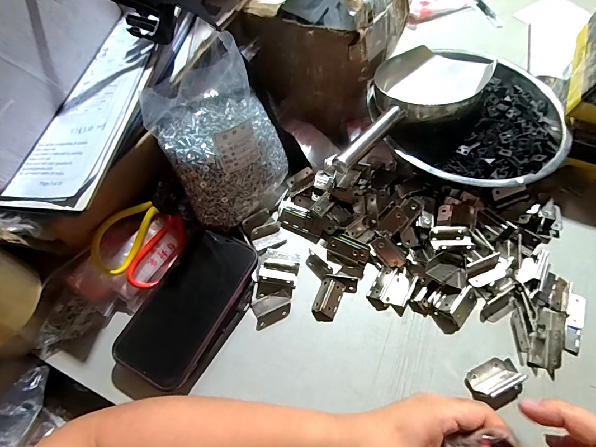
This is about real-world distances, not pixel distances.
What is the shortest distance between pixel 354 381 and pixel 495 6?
74.6 cm

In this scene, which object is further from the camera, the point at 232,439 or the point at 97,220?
the point at 97,220

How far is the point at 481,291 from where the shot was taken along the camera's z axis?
37.9 centimetres

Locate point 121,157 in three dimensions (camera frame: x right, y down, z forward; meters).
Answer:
(-0.169, -0.063, 0.320)

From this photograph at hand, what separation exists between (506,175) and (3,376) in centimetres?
57.7

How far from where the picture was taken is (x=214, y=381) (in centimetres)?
33.7

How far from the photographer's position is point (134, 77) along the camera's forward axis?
1.081 ft

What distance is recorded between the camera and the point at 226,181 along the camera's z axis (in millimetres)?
356

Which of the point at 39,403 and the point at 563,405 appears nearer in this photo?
the point at 563,405

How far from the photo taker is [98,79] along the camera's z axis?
349 millimetres

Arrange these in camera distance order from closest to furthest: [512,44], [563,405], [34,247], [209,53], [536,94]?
[563,405] < [34,247] < [209,53] < [536,94] < [512,44]

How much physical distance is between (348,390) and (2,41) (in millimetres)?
445

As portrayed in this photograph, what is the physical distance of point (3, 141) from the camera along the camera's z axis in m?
0.30

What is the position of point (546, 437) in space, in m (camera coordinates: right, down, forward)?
(0.176, 0.152, 0.237)

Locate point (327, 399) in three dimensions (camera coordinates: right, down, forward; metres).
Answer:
(0.029, 0.172, 0.327)

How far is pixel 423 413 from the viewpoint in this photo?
9.83 inches

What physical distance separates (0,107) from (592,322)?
621 mm

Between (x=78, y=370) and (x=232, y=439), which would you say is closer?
(x=232, y=439)

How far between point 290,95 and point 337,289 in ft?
0.86

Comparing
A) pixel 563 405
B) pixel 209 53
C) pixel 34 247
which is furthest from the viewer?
pixel 209 53

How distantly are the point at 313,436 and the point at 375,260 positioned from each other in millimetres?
205

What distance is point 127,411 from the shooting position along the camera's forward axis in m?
0.27

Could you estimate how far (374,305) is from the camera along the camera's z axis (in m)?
0.37
